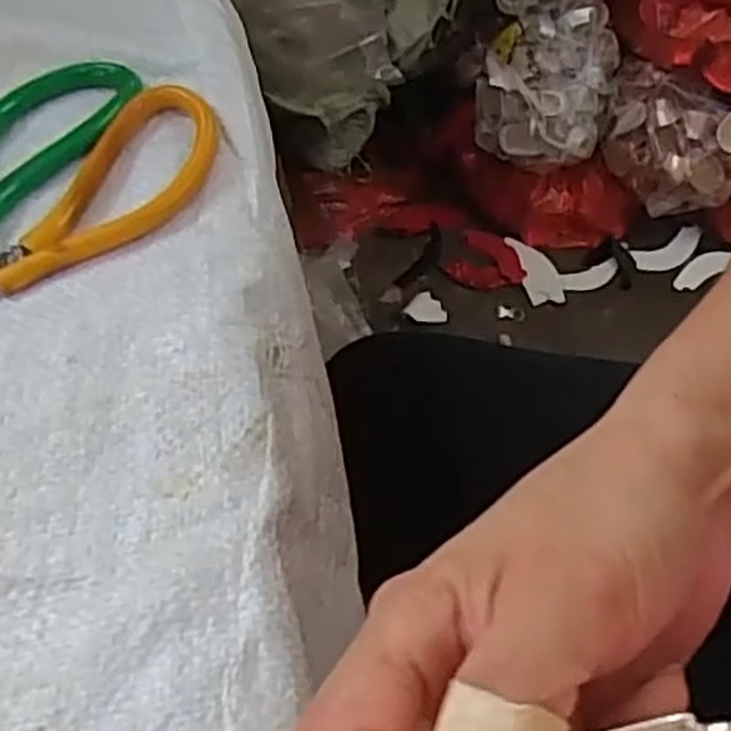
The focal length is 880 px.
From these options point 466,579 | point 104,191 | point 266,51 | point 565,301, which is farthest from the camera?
point 565,301

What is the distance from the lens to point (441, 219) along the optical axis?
1.21 metres

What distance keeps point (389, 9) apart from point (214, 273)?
79.3 centimetres

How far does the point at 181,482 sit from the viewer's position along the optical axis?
29.8 centimetres

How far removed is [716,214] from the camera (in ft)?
3.66

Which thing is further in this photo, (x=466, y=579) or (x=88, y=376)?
(x=88, y=376)

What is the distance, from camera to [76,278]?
34.2 centimetres

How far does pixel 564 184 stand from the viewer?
1.16 meters

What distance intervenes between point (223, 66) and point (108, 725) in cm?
26.4

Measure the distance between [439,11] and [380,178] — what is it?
0.24 meters

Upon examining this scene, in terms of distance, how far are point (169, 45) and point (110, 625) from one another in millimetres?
251

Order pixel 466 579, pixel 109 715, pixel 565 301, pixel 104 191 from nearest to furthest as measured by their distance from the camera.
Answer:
pixel 466 579 < pixel 109 715 < pixel 104 191 < pixel 565 301

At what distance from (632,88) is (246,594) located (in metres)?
0.98

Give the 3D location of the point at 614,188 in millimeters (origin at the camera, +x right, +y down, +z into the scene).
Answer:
(346, -247, 1157)

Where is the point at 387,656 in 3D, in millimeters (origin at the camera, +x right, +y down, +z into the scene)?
(6, 57, 185)

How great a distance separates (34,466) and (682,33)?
3.079 ft

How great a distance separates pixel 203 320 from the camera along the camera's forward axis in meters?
0.33

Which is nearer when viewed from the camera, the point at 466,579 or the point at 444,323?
the point at 466,579

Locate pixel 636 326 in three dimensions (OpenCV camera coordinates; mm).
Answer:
(358, -53, 1114)

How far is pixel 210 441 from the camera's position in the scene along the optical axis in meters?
0.30

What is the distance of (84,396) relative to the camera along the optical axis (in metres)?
0.32

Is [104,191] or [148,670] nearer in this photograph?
[148,670]

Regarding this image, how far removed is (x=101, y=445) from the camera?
30.8cm
